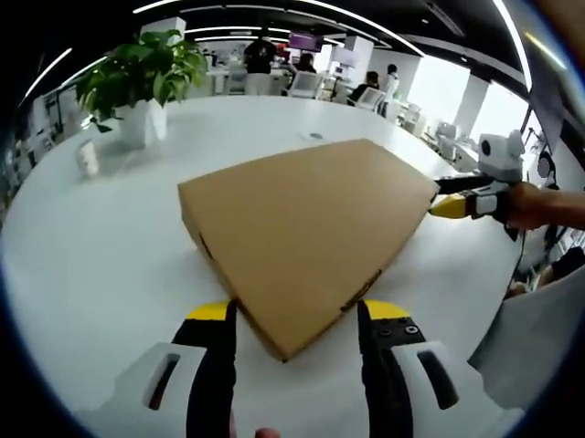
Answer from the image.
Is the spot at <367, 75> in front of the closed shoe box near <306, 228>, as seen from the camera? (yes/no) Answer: no
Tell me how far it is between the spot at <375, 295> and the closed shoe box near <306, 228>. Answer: 0.139 metres
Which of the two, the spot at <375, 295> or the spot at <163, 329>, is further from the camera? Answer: the spot at <375, 295>
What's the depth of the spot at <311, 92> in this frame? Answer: 2.404 metres
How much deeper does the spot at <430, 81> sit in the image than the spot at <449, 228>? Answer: 2.998 metres
